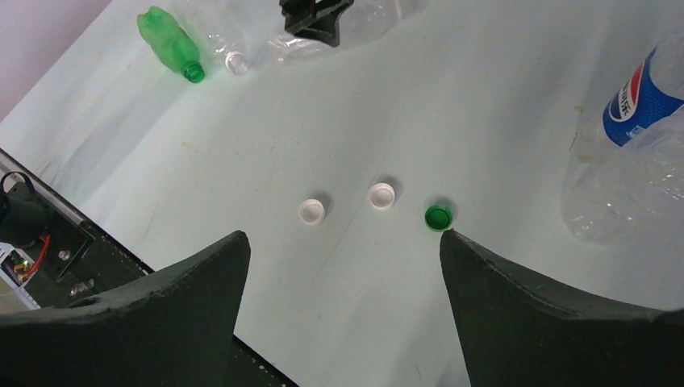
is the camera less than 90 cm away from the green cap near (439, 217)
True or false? true
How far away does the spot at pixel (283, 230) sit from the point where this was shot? Somewhere near 43.3 cm.
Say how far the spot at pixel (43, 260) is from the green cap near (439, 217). Looks like 54.7 cm.
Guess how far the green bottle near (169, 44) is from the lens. That's 52.8 cm.
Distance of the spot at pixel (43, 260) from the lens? Around 48.7 cm.
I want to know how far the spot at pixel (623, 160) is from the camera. Around 26.0 cm.
